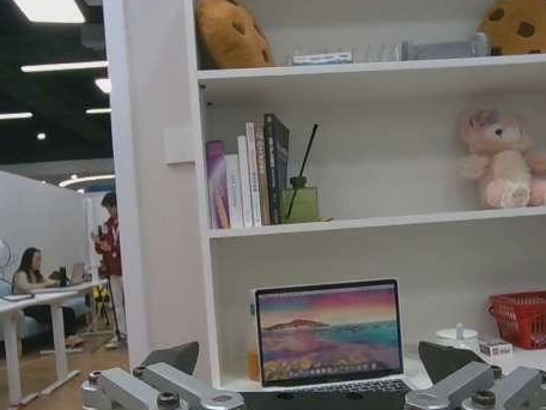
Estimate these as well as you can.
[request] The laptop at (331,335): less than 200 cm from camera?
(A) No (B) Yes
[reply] B
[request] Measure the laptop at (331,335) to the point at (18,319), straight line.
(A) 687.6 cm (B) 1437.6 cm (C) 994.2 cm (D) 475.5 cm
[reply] D
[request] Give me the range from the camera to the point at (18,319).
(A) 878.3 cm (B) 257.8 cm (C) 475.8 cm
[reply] C
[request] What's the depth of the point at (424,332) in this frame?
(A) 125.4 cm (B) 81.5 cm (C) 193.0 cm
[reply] A
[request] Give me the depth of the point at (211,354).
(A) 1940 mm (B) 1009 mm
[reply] B
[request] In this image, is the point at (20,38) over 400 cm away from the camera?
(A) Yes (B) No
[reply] A
